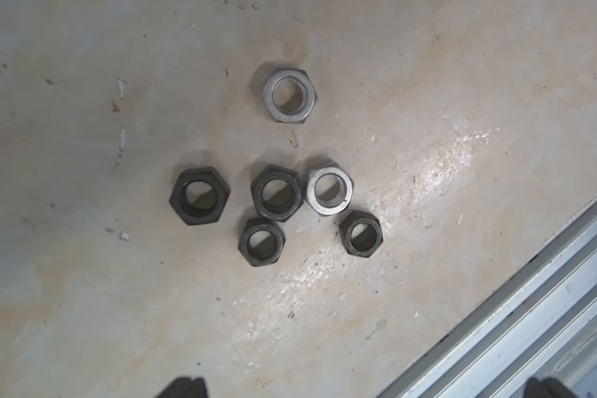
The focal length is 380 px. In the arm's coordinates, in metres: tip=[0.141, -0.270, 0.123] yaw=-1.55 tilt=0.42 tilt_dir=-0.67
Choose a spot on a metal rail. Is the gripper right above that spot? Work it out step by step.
Metal rail: pixel (562, 301)
Where the gripper would land: (295, 242)
Error right in the image ≈ 0.176 m
Error up in the image ≈ -0.055 m
Image right, in the arm's axes = (cos(yaw), sin(yaw)) = (cos(-1.55), sin(-1.55)) = (0.021, -1.000)
Image up, in the arm's axes = (-sin(yaw), cos(yaw)) = (1.000, 0.021)
Move = error right × image right + error up × image up = 0.176 × (0.021, -1.000) + (-0.055) × (1.000, 0.021) = (-0.051, -0.177) m
Target = tip + move = (0.141, -0.270) + (-0.051, -0.177) = (0.090, -0.447) m
Length of the move = √((-0.051)² + (-0.177)²) = 0.184 m
Lined up (within 0.02 m)? 0.184 ≥ 0.02, so no
